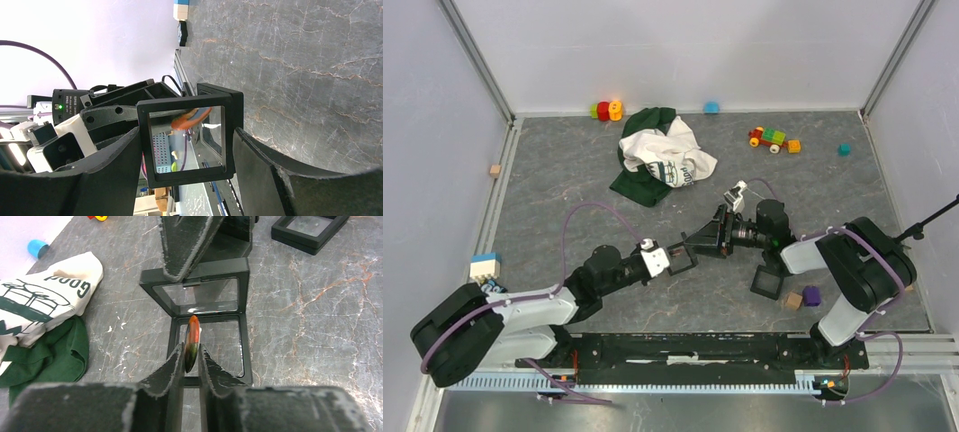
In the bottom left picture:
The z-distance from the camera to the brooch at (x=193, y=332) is 14.3 centimeters.
